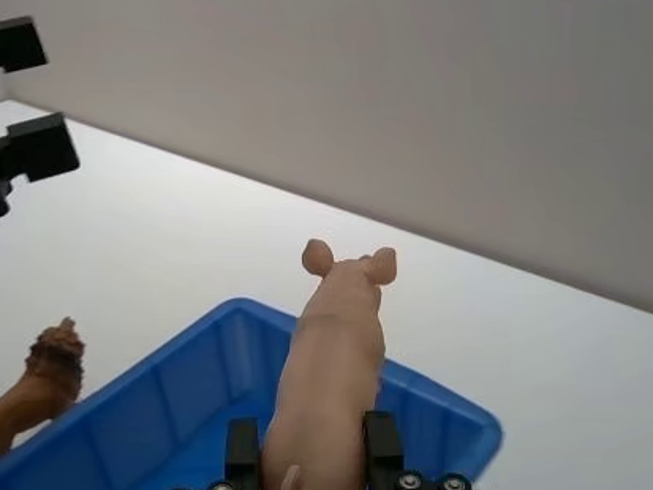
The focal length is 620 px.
I want to know how far the pale pink doll @ <328, 376> is from the camera. Reply in plain English. -> That's 17.1 cm.
I need to know: is the dark brown doll @ <29, 403> nearer the camera than the spot at pixel <150, 253> is? -> Yep.
What's the 3D distance the blue box @ <108, 440> to the pale pink doll @ <328, 376>? Reply in plain English. -> Estimated: 19.7 cm.
Depth estimate for the blue box @ <108, 440>, please. Reply in plain English. -> That's 31.6 cm.
Which is nearest the camera out of the spot at pixel <498, 60> and the spot at pixel <92, 479>? Reply in plain English. -> The spot at pixel <92, 479> is nearer.
Compare the spot at pixel <291, 299> with the spot at pixel <188, 416>: which one is closer to the camera? Reply in plain English. -> Should be the spot at pixel <188, 416>.
